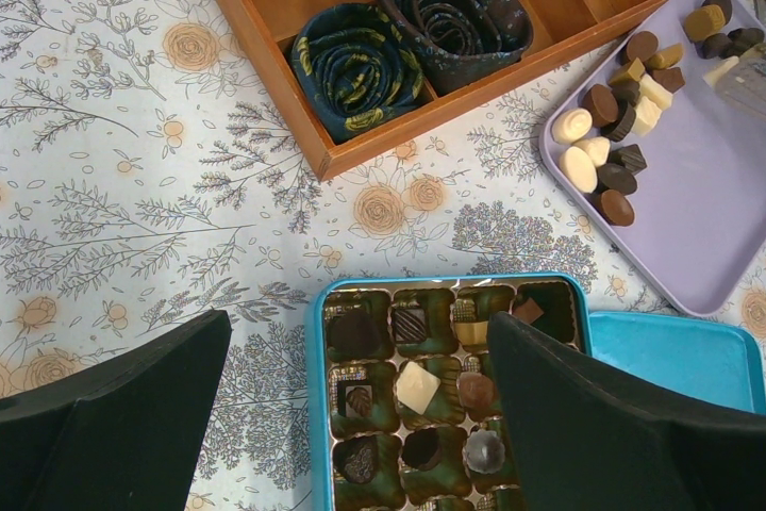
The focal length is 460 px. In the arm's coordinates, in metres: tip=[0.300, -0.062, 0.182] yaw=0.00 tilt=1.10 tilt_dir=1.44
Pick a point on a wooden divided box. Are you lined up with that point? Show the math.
Wooden divided box: at (573, 23)
Going straight down, the gripper lands at: (309, 336)
Error right in the image ≈ 0.215 m
Error up in the image ≈ 0.260 m
Image right, in the arm's axes = (cos(yaw), sin(yaw)) = (cos(0.00), sin(0.00)) = (1.000, 0.000)
Image up, in the arm's axes = (-sin(yaw), cos(yaw)) = (0.000, 1.000)
Move = error right × image right + error up × image up = 0.215 × (1.000, 0.000) + 0.260 × (0.000, 1.000) = (0.215, 0.260) m
New position = tip + move = (0.300, -0.062) + (0.215, 0.260) = (0.515, 0.198) m
Distance to move = √(0.215² + 0.260²) = 0.337 m
Lined up (within 0.02 m)? 0.337 ≥ 0.02, so no
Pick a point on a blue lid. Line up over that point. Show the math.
Blue lid: at (693, 356)
Going straight down, the gripper lands at: (309, 336)
Error right in the image ≈ 0.329 m
Error up in the image ≈ -0.012 m
Image right, in the arm's axes = (cos(yaw), sin(yaw)) = (cos(0.00), sin(0.00)) = (1.000, 0.000)
Image up, in the arm's axes = (-sin(yaw), cos(yaw)) = (0.000, 1.000)
Move = error right × image right + error up × image up = 0.329 × (1.000, 0.000) + (-0.012) × (0.000, 1.000) = (0.329, -0.012) m
New position = tip + move = (0.300, -0.062) + (0.329, -0.012) = (0.629, -0.074) m
Distance to move = √(0.329² + (-0.012)²) = 0.329 m
Lined up before moving (within 0.02 m)? 0.329 ≥ 0.02, so no
